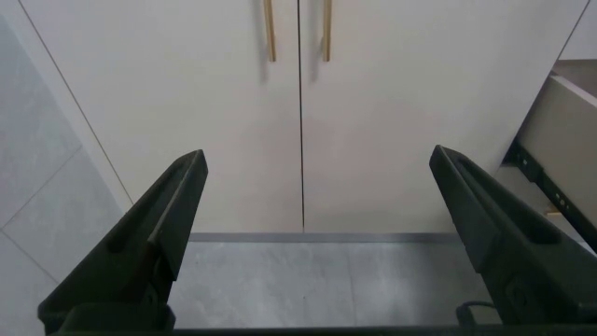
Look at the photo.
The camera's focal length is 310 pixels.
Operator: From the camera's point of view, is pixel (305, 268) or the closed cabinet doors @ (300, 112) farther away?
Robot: pixel (305, 268)
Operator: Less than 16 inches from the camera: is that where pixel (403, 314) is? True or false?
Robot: false
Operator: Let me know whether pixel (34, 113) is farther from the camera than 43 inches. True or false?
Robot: false
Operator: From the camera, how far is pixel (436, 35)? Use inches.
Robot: 17.3
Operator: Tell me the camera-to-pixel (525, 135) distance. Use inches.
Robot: 22.1
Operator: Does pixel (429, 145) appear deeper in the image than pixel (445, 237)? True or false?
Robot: false
